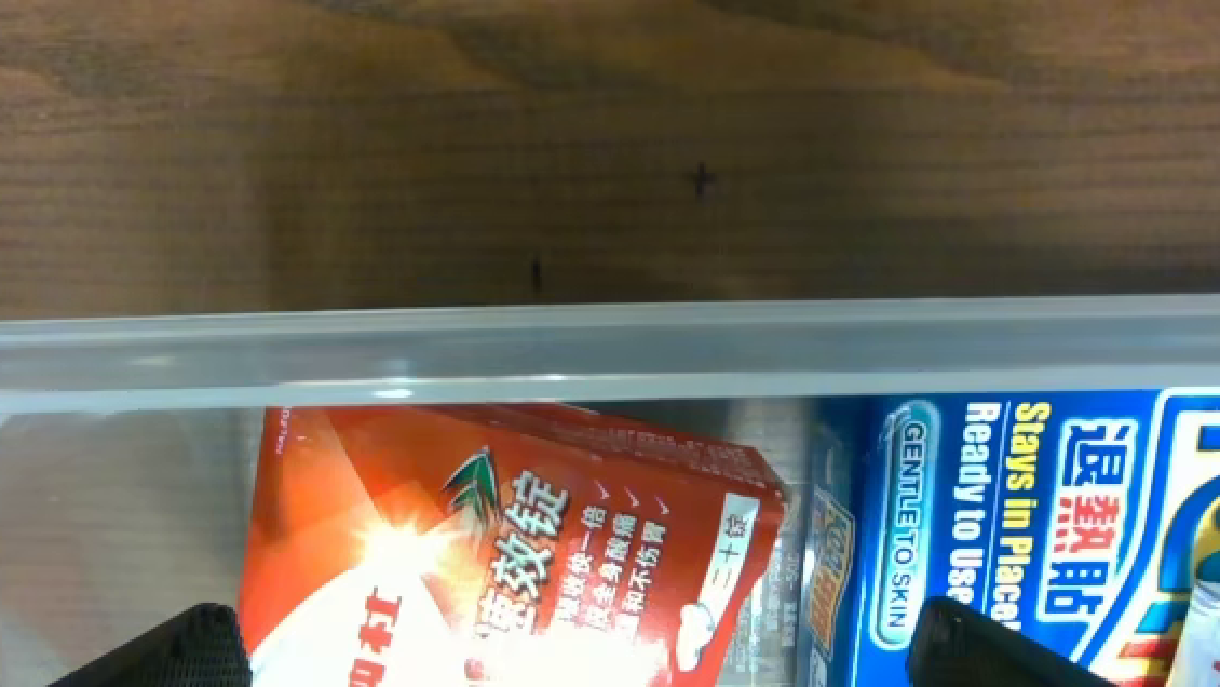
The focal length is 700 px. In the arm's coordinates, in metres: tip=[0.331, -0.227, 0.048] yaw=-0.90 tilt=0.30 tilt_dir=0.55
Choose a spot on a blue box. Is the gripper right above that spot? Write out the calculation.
Blue box: pixel (1046, 506)
Where the gripper would land: (550, 585)
Error right in the picture: about 0.083 m
Error up in the picture: about 0.012 m
Picture right, in the arm's axes = (cos(yaw), sin(yaw)) = (cos(-0.90), sin(-0.90)) = (0.622, -0.783)
Picture up, in the arm's axes = (-sin(yaw), cos(yaw)) = (0.783, 0.622)
Move = error right * picture right + error up * picture up = 0.083 * (0.622, -0.783) + 0.012 * (0.783, 0.622) = (0.061, -0.058) m
New position = tip + move = (0.331, -0.227) + (0.061, -0.058) = (0.392, -0.285) m
Distance to move = sqrt(0.061^2 + (-0.058)^2) = 0.084 m
Lined up (within 0.02 m)? 0.084 >= 0.02, so no
